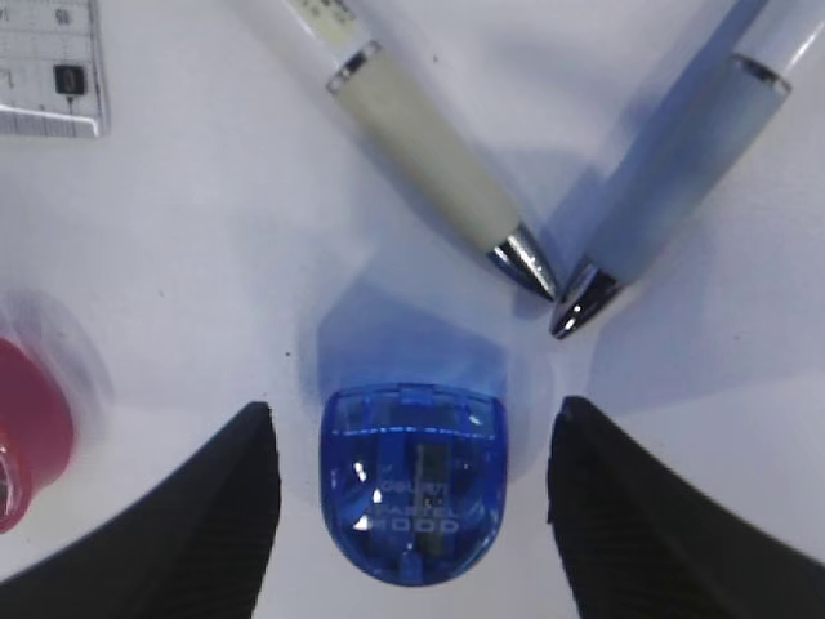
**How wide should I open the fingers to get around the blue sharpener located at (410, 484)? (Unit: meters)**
0.036

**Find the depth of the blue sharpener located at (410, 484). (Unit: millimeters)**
121

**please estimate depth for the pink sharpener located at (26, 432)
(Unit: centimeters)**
12.7

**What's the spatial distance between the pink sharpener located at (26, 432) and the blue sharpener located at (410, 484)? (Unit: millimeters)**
77

